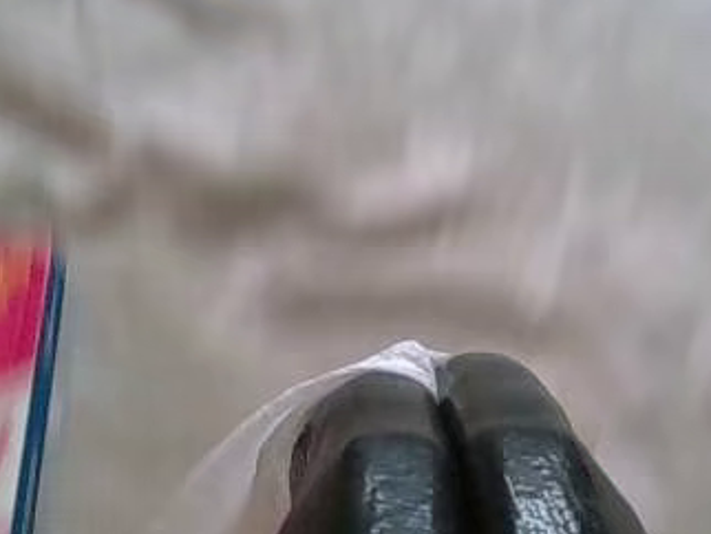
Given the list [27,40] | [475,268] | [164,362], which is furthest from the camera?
[27,40]

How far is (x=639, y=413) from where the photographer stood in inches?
10.60

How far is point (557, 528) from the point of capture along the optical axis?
60mm

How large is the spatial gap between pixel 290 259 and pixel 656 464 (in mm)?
134

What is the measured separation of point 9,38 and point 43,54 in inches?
0.64

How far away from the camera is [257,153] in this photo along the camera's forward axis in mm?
331

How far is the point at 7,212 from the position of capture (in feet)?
0.98

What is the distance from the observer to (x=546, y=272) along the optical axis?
1.005 feet

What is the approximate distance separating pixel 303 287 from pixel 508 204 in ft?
0.28

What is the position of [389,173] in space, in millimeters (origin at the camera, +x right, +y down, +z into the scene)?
(13, -34, 332)

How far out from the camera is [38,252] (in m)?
0.28

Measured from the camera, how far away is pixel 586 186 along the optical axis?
0.34 m

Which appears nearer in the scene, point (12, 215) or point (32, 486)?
point (32, 486)

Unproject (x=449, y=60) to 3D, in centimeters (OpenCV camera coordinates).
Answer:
(4.0, -8.7, 38.6)

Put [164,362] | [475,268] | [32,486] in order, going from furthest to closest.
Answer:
[475,268] > [164,362] > [32,486]

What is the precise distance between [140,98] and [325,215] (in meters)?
0.09

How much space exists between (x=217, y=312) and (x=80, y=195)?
0.07 metres

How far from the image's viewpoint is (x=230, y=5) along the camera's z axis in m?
0.40

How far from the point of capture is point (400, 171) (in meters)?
0.33

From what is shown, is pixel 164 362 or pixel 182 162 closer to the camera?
pixel 164 362

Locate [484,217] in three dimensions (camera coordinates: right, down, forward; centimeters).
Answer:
(4.7, -1.7, 32.2)

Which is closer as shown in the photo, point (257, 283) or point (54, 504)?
point (54, 504)

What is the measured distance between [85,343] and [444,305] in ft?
0.37
